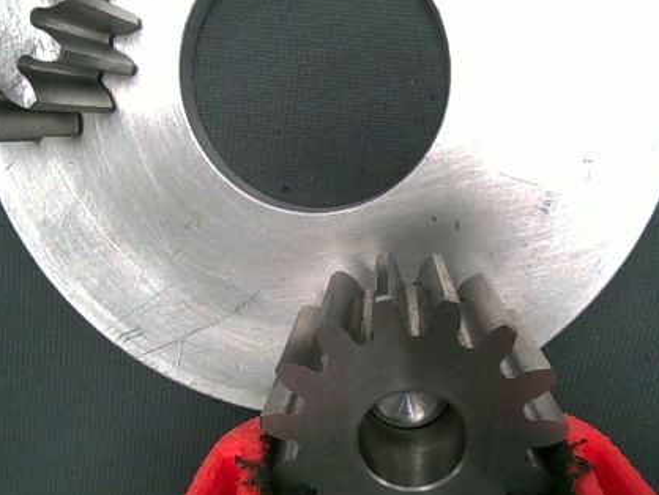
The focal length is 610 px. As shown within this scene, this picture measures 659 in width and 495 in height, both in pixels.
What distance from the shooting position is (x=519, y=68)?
11.4 cm

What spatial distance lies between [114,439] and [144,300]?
3.8 cm

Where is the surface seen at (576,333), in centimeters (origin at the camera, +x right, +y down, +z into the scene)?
(5.2, 1.8, 12.5)

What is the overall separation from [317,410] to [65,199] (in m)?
0.078

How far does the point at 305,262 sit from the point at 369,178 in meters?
0.022

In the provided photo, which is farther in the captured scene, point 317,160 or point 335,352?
point 317,160

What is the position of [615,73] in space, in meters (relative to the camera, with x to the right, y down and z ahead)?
(0.053, -0.032, 0.112)

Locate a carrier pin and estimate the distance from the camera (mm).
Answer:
(404, 407), 93 mm

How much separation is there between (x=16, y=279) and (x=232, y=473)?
0.280ft

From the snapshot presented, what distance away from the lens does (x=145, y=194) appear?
127 mm

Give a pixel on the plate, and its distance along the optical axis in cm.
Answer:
(585,200), 11.7 cm

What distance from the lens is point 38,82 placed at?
9.9cm

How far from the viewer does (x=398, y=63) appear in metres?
0.121

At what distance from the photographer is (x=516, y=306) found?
0.121 metres

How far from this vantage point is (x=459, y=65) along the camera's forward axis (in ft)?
0.380

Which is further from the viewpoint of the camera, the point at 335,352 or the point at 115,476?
the point at 115,476

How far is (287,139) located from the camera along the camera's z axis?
0.126m

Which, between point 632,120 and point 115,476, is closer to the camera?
point 632,120

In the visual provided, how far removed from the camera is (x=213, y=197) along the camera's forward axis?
0.412ft
